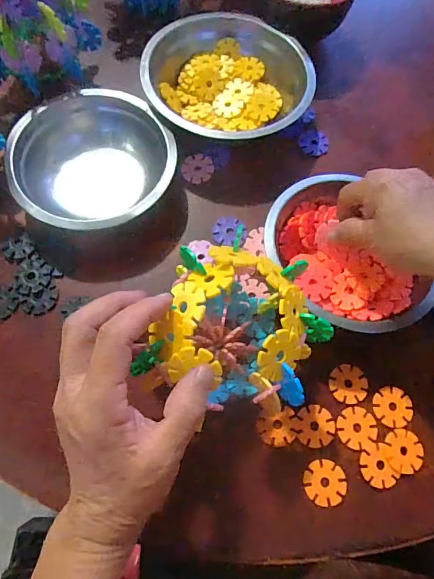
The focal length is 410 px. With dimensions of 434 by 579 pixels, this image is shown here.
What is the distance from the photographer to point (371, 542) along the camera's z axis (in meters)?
0.294

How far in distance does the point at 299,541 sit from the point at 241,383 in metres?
0.119

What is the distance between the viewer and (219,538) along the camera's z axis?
0.300m

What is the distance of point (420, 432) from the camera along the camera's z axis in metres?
0.323

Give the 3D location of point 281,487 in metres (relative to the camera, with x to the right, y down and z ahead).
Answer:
(0.049, 0.150, 0.308)

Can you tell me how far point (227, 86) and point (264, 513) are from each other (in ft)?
1.312

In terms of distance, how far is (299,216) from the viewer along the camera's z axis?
1.175ft

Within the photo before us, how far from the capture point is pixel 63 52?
375 millimetres

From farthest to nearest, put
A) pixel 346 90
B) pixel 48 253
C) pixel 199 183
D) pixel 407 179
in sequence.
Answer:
1. pixel 346 90
2. pixel 199 183
3. pixel 48 253
4. pixel 407 179

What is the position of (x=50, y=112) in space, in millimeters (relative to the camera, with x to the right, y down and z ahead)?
(-152, -161, 372)

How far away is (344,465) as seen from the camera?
312 mm

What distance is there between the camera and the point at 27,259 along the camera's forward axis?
35.7cm

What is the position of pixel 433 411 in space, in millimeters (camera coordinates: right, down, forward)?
(176, 99, 331)

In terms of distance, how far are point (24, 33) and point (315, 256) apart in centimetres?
31.4

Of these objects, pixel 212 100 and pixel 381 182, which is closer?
pixel 381 182

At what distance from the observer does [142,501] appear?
21.1 cm

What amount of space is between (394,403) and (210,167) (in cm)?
27.1

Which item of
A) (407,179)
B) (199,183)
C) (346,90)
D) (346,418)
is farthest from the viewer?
(346,90)

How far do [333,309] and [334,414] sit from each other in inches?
3.30

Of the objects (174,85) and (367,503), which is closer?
(367,503)

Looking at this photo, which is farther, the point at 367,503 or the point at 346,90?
the point at 346,90

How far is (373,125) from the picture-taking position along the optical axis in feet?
1.437

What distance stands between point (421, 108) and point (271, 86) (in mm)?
166
